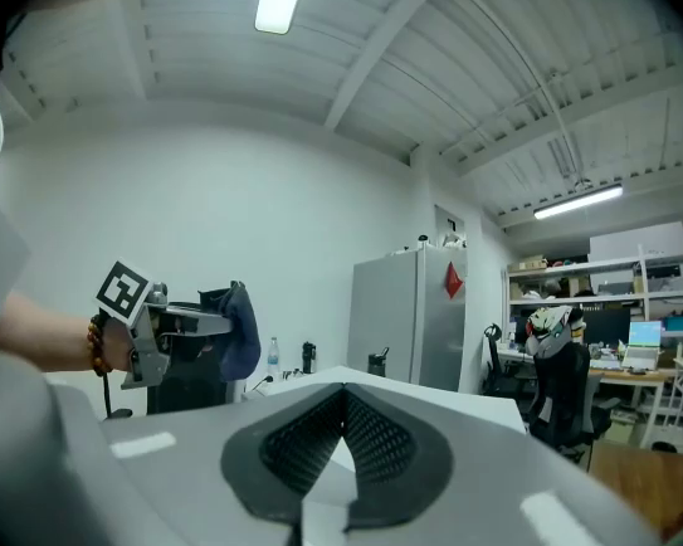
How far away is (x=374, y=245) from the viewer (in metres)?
1.49

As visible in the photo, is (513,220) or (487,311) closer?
(487,311)

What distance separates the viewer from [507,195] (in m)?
2.14

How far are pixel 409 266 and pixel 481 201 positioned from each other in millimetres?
2616

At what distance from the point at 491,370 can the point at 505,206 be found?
8.226ft

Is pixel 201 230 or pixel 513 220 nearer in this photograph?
pixel 201 230

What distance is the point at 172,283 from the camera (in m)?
0.91

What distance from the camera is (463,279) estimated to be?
102.7 cm

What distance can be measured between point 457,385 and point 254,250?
4.971 feet

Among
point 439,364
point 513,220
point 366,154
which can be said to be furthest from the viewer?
point 513,220

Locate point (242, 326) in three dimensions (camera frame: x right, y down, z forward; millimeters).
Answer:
(-147, 77, 255)

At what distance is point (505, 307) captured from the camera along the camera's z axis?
7.534 feet

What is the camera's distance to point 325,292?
127.3cm

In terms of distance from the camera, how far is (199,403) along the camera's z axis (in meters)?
0.74

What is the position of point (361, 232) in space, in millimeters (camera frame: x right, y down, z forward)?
(155, -319, 1460)

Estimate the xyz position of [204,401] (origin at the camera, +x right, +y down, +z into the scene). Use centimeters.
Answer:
(-74.4, 67.3, 75.7)

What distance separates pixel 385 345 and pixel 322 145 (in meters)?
1.58

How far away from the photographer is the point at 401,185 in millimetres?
1731

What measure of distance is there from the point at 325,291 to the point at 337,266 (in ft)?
0.66

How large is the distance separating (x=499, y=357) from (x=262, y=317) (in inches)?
107.07

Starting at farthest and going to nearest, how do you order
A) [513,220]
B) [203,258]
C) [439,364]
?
1. [513,220]
2. [203,258]
3. [439,364]

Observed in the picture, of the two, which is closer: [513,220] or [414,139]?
[414,139]

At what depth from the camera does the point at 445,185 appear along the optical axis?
1691mm
